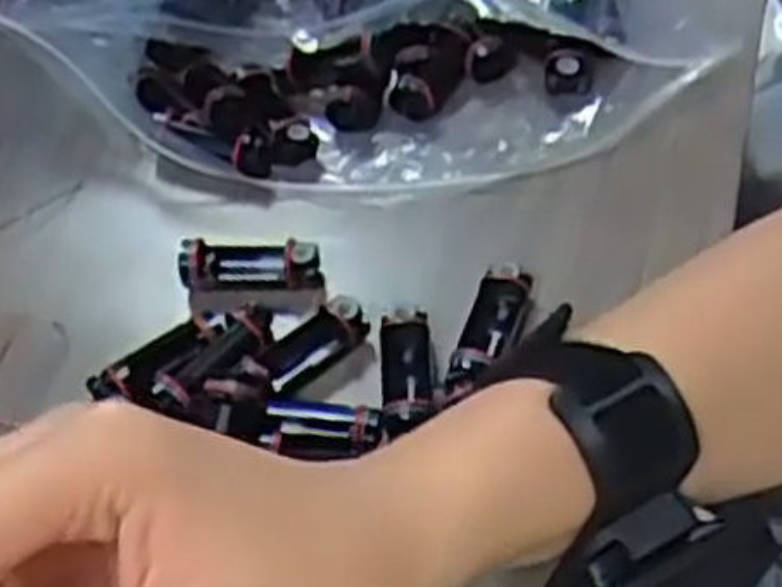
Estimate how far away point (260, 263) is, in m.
0.433
